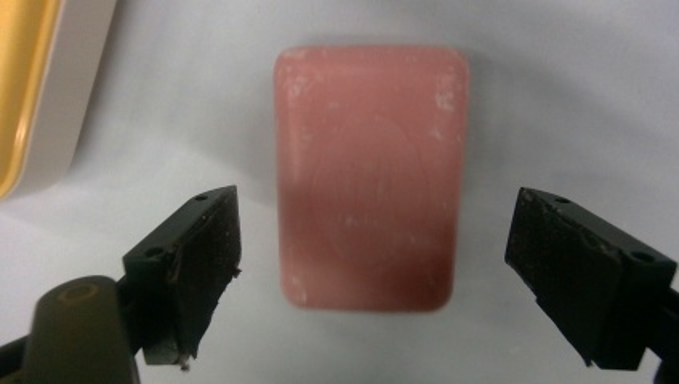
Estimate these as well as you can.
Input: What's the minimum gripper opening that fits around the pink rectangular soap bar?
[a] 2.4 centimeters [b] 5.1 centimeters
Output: [b] 5.1 centimeters
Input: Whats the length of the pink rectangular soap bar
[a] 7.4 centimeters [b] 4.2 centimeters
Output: [a] 7.4 centimeters
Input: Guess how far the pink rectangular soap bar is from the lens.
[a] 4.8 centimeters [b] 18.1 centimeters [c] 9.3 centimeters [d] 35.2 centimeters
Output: [c] 9.3 centimeters
